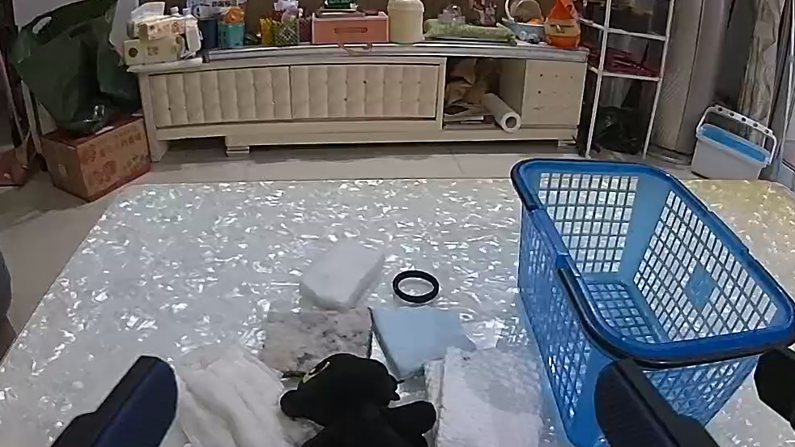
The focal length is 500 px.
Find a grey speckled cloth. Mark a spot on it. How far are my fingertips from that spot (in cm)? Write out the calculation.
Where the fingertips would meet: at (380, 343), depth ≈ 13.1 cm
Grey speckled cloth: at (315, 336), depth ≈ 41.9 cm
Forward = object depth − fingertip depth = 41.9 − 13.1 = 28.8 cm
Right of the fingertips ≈ -5.7 cm
Down from the fingertips ≈ 7.1 cm
Distance = √(forward² + right² + down²) = √(28.8² + (-5.7)² + 7.1²) = 30.2 cm
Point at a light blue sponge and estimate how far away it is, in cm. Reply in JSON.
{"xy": [416, 340], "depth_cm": 41.8}
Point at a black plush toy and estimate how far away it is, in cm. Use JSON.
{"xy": [367, 433], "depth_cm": 28.8}
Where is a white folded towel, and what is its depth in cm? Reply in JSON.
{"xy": [485, 429], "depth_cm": 31.0}
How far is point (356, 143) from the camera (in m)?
1.906
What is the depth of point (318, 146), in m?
1.881
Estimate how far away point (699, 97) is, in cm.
179.5
